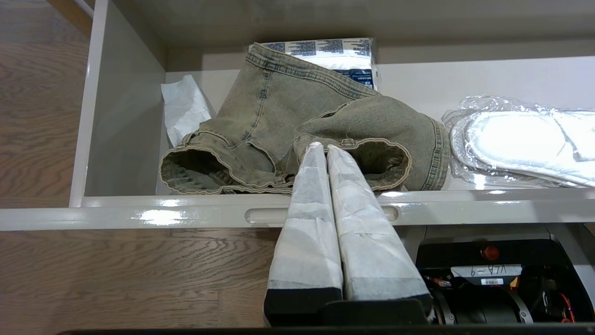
(1) Judging by depth only, is the spot at [318, 89] nearer to the viewer than the spot at [580, 262]?
Solution: Yes.
(2) In this picture, how far from the camera is the denim garment at pixel [297, 116]?
Solution: 44.1 centimetres.
(3) How far back from the lens is the spot at [467, 241]?
Solution: 57.9 centimetres.
(4) The spot at [284, 159] is how far from the camera?
Solution: 43.3 centimetres.
(5) Is the spot at [179, 22] in excess of 80 centimetres from the lens?
Solution: No.
